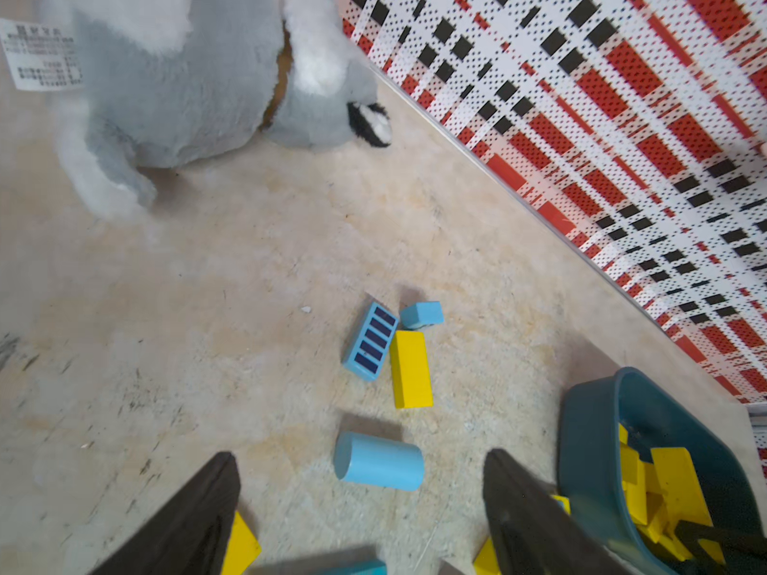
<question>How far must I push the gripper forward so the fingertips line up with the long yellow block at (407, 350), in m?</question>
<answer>0.163 m</answer>
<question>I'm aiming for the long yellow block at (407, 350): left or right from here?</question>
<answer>right</answer>
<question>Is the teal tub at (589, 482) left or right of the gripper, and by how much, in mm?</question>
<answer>right 209 mm</answer>
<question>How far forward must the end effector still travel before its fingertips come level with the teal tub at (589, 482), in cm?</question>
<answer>12.3 cm</answer>
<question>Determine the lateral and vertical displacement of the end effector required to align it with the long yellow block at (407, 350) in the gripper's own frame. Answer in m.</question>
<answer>right 0.042 m and down 0.086 m</answer>
